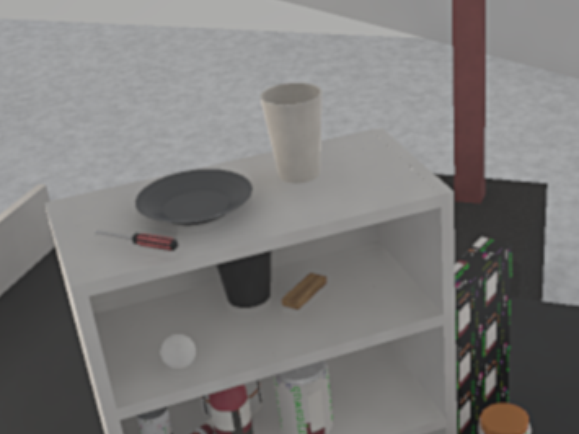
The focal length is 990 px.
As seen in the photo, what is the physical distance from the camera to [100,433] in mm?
1725

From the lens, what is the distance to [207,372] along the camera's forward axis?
122.7 cm

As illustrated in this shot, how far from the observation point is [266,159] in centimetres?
133.8

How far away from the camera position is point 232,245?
3.742 ft

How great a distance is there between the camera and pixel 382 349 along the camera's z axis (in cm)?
152.5

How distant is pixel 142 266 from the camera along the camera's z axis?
1.118m

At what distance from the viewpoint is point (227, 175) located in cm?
126.5
